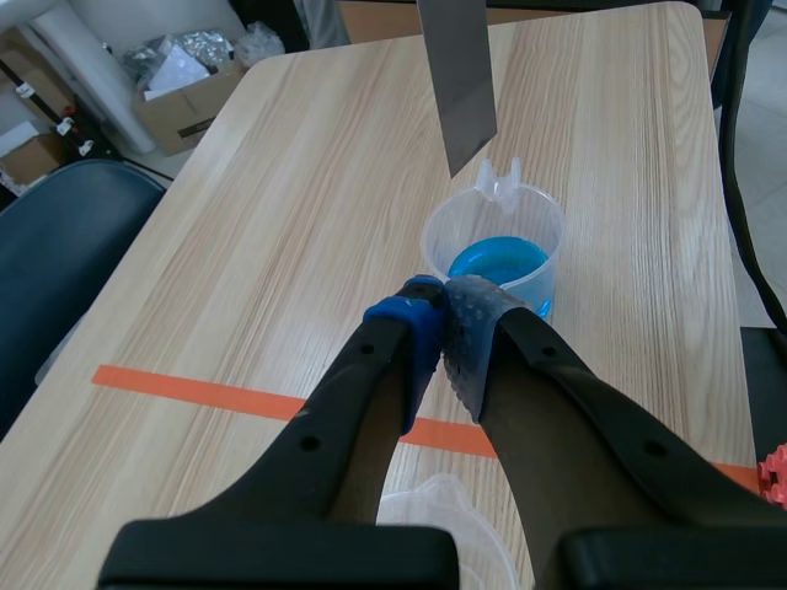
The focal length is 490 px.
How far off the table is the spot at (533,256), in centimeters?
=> Its height is 3.8 cm.
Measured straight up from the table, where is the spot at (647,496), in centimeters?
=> It's 27.3 cm up.
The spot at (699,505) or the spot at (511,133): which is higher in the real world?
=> It's the spot at (699,505).
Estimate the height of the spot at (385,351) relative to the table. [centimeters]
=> It's 26.6 cm up.
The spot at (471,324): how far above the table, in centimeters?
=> It's 25.2 cm up.
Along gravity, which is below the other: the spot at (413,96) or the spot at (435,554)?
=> It's the spot at (413,96).
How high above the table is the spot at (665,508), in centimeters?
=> It's 27.4 cm up.
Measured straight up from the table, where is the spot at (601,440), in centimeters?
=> It's 26.9 cm up.
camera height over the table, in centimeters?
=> It's 32.7 cm up.
